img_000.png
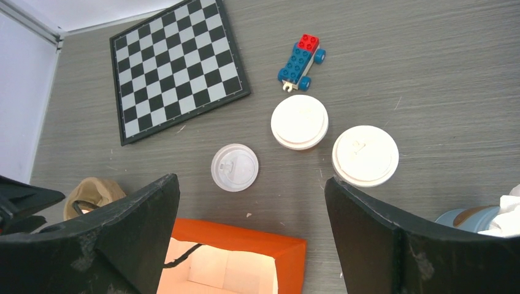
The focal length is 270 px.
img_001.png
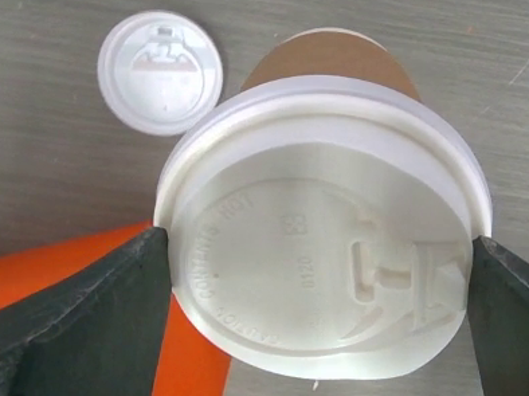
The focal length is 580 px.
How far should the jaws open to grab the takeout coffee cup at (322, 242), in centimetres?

Probably around 7.7 cm.

